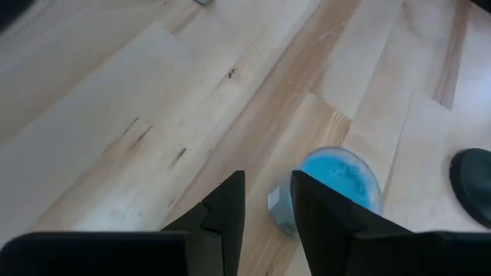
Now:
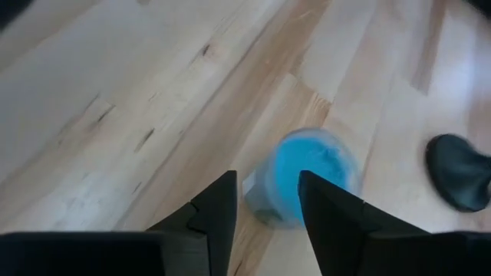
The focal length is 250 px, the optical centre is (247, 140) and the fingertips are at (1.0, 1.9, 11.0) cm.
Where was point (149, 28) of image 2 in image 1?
[181, 56]
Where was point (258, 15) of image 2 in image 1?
[280, 37]
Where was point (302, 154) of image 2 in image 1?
[324, 172]
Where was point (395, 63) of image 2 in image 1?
[415, 79]
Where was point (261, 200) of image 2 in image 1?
[285, 214]
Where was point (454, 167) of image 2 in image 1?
[481, 182]
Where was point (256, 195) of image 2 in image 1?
[280, 210]
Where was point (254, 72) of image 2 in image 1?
[277, 92]
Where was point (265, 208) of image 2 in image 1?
[288, 221]
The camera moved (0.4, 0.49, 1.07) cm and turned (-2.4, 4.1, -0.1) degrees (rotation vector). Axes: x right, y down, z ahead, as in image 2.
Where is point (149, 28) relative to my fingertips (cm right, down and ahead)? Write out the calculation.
Match in image 1: (181, 56)
Lens distortion: small
Without the rotation = (181, 56) rotated by (2.4, -4.1, 0.1) degrees = (160, 42)
Disparity in y = 42 - 28 = 14 px
Pixels from centre = 42 - 140 = -98 px
Depth = (focal length * move down - pixels from centre * move ahead) / disparity = (250 * 0.49 - (-98) * 1.07) / 14 = (122.5 - (-104.86)) / 14 = 227.36 / 14 = 16.2 cm
Right of the camera: about -6.4 cm
Down from the camera: about -7.4 cm
From the fingertips = (right, down, depth) - fingertips = (-6.4, -7.4, 16.2) - (1.0, 1.9, 11.0) = (-7.4, -9.3, 5.2) cm
Is that point where the fingertips would close? no
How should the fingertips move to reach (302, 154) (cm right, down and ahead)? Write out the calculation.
Match in image 1: (324, 172)
Lens distortion: small
Without the rotation = (324, 172) rotated by (2.4, -4.1, 0.1) degrees = (304, 161)
Disparity in y = 161 - 154 = 7 px, too small to triangulate
Estimated depth: about 13.0 cm
Right of the camera = (x - centre x) * depth / focal length = (302 - 247) * 13.0 / 250 = 2.9 cm
Down from the camera = (y - centre y) * depth / focal length = (154 - 140) * 13.0 / 250 = 0.7 cm
From the fingertips = (right, down, depth) - fingertips = (2.9, 0.7, 13.0) - (1.0, 1.9, 11.0) = (1.9, -1.2, 2.0) cm
Is that point where the fingertips would close? no
